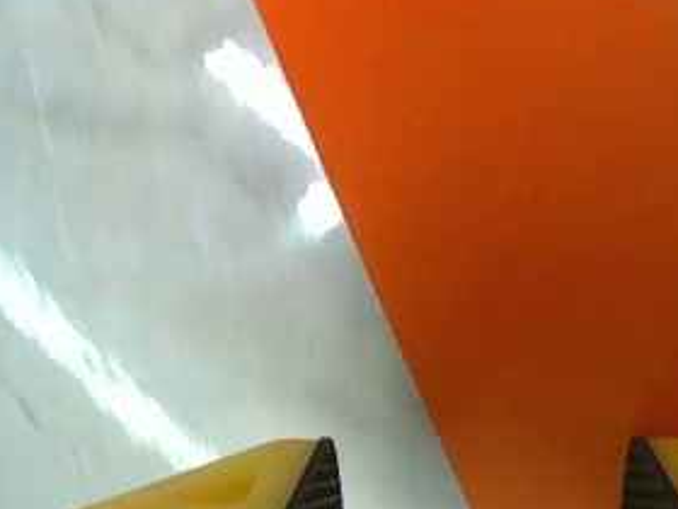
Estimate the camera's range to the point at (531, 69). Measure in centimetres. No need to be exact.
Approx. 8 centimetres

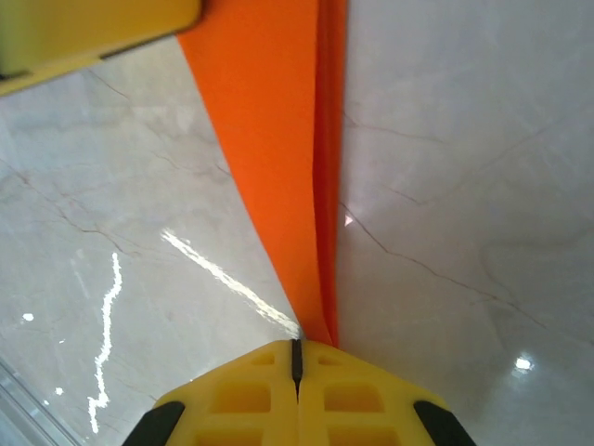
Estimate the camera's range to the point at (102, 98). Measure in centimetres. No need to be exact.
Approx. 10 centimetres

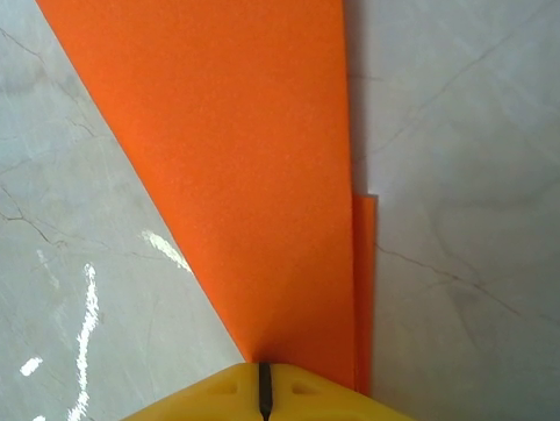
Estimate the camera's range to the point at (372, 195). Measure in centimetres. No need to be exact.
Approx. 7 centimetres

